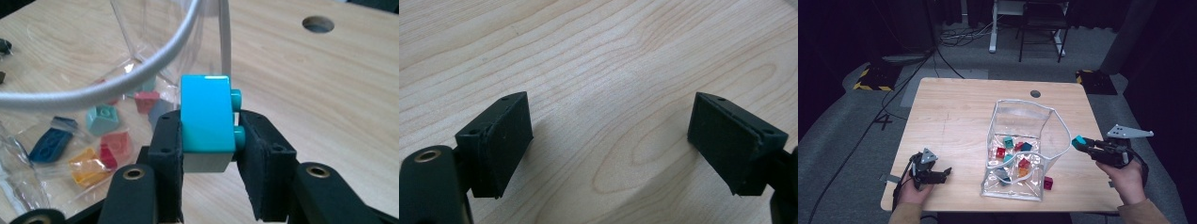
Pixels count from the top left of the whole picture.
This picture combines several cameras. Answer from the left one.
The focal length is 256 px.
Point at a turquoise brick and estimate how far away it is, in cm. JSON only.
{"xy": [207, 120], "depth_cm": 9.7}
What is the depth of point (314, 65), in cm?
36.2
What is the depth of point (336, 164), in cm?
27.1
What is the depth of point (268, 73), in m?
0.362
